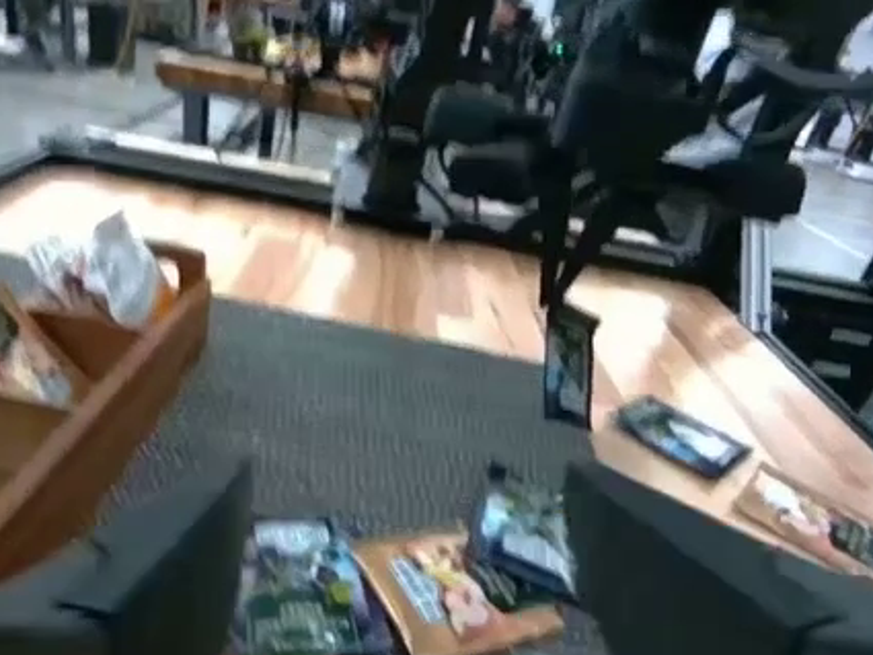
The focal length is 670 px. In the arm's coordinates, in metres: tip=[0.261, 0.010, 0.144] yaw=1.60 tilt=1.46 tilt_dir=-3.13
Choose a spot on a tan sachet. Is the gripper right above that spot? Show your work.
Tan sachet: pixel (436, 588)
Spot straight below the gripper: below the image
Offset right in the image ~ 0.043 m
Offset up in the image ~ 0.125 m
Image right, in the arm's axes = (cos(yaw), sin(yaw)) = (cos(1.60), sin(1.60)) = (-0.029, 1.000)
Image up, in the arm's axes = (-sin(yaw), cos(yaw)) = (-1.000, -0.029)
Move = offset right * image right + offset up * image up = 0.043 * (-0.029, 1.000) + 0.125 * (-1.000, -0.029) = (-0.126, 0.039) m
Goal = tip + move = (0.261, 0.010) + (-0.126, 0.039) = (0.135, 0.049) m
Distance to move = sqrt((-0.126)**2 + 0.039**2) = 0.132 m
Lined up (within 0.02 m)? 0.132 >= 0.02, so no
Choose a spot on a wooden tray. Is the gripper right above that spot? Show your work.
Wooden tray: pixel (35, 475)
Spot straight below the gripper: below the image
Offset right in the image ~ -0.118 m
Offset up in the image ~ 0.112 m
Image right, in the arm's axes = (cos(yaw), sin(yaw)) = (cos(1.60), sin(1.60)) = (-0.029, 1.000)
Image up, in the arm's axes = (-sin(yaw), cos(yaw)) = (-1.000, -0.029)
Move = offset right * image right + offset up * image up = -0.118 * (-0.029, 1.000) + 0.112 * (-1.000, -0.029) = (-0.109, -0.121) m
Goal = tip + move = (0.261, 0.010) + (-0.109, -0.121) = (0.152, -0.111) m
Distance to move = sqrt((-0.109)**2 + (-0.121)**2) = 0.163 m
Lined up (within 0.02 m)? 0.163 >= 0.02, so no
